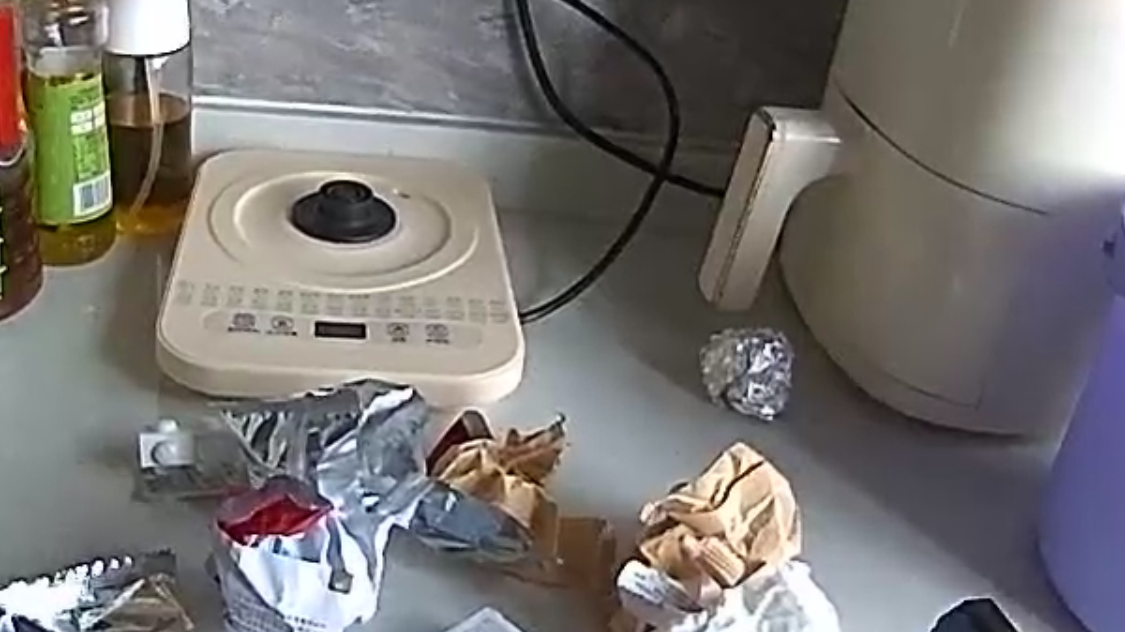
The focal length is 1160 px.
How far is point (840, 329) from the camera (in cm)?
57.8
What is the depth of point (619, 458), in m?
0.52
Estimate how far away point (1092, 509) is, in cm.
42.7
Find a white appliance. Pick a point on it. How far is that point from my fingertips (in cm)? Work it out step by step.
Where the fingertips would meet: pixel (456, 597), depth ≈ 13.1 cm
White appliance: pixel (310, 274), depth ≈ 56.8 cm
Ahead = object depth − fingertip depth = 56.8 − 13.1 = 43.7 cm
Right of the fingertips ≈ -7.3 cm
Down from the fingertips ≈ -4.6 cm
Straight-line distance = √(ahead² + right² + down²) = √(43.7² + (-7.3)² + (-4.6)²) = 44.5 cm
